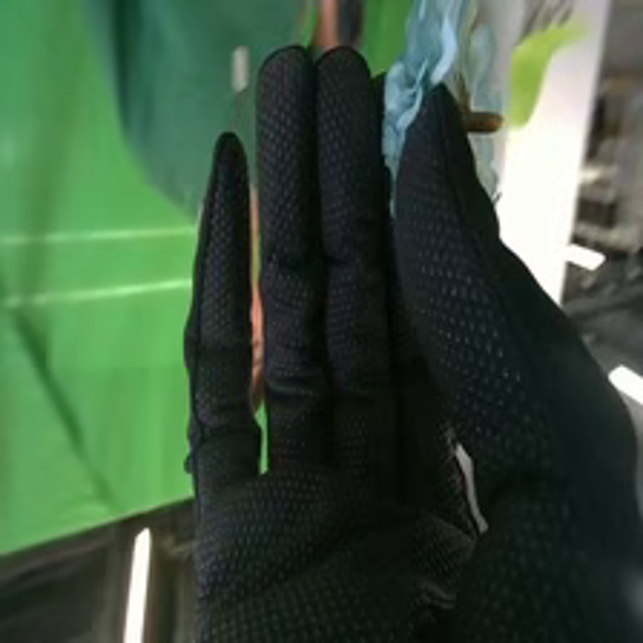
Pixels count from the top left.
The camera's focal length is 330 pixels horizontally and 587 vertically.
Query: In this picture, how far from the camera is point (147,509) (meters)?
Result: Point (147,509) sits about 1.358 meters away.
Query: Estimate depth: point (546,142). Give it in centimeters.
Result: About 256.2 centimeters from the camera.
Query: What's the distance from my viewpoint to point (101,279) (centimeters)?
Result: Point (101,279) sits about 112.0 centimeters away.
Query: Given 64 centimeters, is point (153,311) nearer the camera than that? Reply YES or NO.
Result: NO.
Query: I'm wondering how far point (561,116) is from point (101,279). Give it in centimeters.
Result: Around 313.3 centimeters, point to point.
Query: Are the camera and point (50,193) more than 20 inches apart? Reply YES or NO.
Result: YES.
